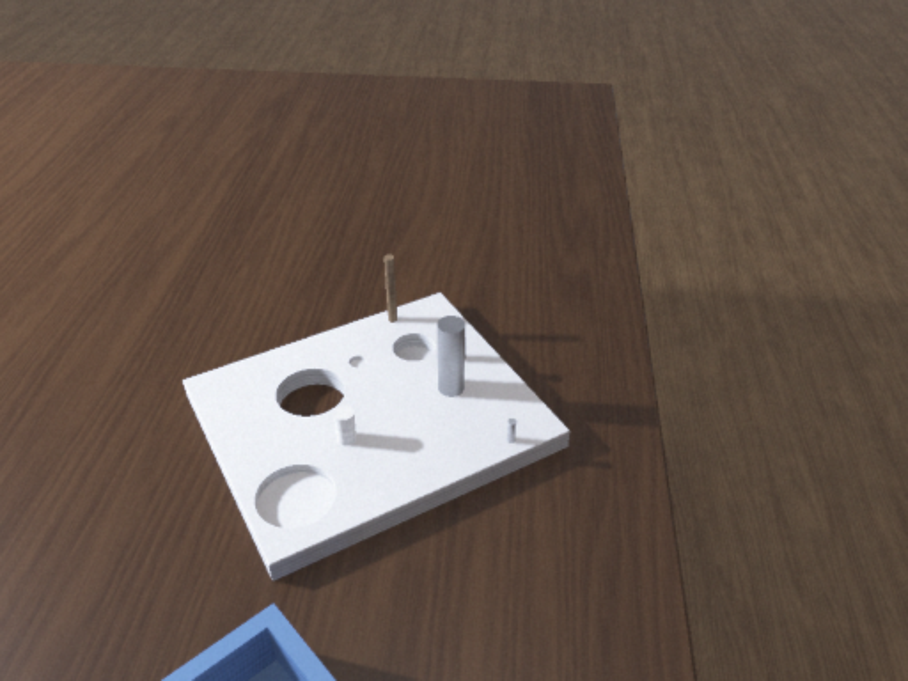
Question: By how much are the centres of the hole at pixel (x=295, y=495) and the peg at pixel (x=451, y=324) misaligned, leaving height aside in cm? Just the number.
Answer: 11.7

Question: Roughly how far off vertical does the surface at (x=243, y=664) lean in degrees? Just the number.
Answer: 0

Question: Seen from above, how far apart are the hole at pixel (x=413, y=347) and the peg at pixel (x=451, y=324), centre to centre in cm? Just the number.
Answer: 4.5

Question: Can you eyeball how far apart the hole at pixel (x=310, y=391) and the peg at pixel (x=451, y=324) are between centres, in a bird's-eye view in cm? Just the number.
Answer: 8.5

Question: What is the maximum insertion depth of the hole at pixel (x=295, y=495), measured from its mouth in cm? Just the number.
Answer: 0.7

